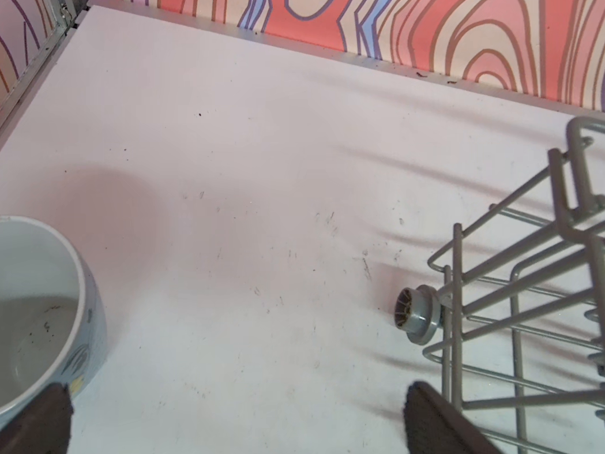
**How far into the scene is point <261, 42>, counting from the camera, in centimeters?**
39.9 centimeters

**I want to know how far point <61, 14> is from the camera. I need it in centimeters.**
38.1 centimeters

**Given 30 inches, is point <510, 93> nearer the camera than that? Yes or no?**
yes

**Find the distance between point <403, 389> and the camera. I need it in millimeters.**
280 millimeters

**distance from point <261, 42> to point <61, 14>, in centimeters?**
23.2 centimeters

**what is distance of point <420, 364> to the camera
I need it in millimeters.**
290 millimeters

